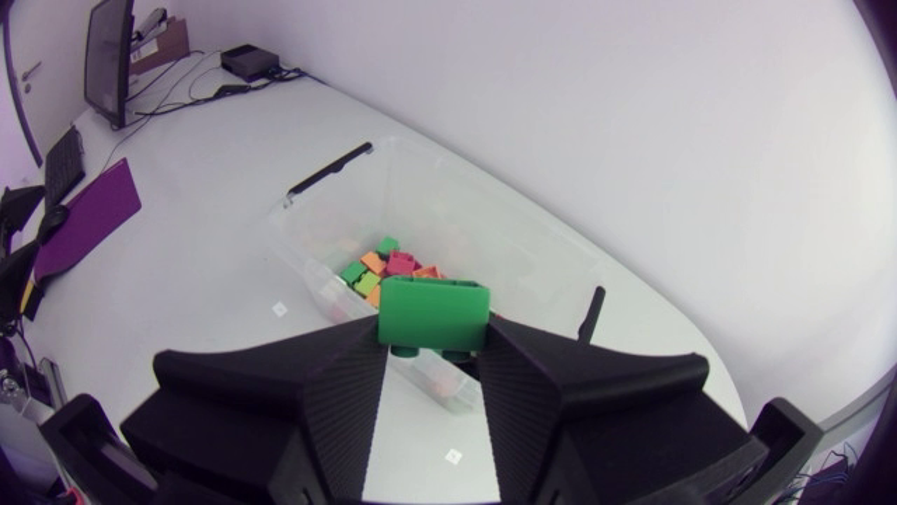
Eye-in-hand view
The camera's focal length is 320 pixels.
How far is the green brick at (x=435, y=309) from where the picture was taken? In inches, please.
Maybe 3.4 inches.
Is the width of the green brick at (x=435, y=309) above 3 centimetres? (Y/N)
N.
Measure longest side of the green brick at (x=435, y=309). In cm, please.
About 3.0 centimetres.
